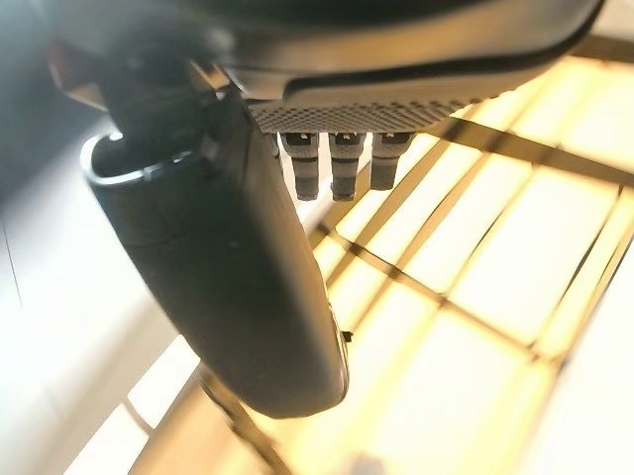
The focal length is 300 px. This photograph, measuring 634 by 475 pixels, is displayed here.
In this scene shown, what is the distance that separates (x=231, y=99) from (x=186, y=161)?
0.016 metres

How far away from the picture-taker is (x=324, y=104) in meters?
0.068

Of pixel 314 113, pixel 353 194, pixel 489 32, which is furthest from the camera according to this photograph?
pixel 353 194

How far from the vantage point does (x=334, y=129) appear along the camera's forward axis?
0.088m

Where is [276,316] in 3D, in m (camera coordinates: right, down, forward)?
(-0.009, 0.016, 0.068)

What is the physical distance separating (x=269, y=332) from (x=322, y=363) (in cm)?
2.5

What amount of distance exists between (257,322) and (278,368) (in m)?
0.020

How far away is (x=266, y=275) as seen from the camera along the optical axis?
0.205ft

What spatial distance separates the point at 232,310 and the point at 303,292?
17mm

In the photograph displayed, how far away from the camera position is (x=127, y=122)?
5.2 cm

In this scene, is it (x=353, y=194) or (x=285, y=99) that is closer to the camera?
(x=285, y=99)

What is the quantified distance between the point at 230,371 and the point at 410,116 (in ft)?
0.259

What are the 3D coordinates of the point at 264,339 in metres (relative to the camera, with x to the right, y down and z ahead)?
(-0.012, 0.022, 0.071)

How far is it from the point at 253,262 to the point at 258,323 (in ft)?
0.052

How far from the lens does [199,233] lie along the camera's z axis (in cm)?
5.4

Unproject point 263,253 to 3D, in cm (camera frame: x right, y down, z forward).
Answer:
(-1.0, 0.1, 6.0)

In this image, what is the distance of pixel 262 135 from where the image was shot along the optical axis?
2.43 inches

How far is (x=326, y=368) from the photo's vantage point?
88 millimetres

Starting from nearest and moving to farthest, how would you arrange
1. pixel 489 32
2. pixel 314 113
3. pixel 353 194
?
1. pixel 489 32
2. pixel 314 113
3. pixel 353 194

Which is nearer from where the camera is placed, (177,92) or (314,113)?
(177,92)

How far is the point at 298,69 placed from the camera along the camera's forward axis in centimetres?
5.2

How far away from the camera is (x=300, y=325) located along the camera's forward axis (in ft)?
0.241
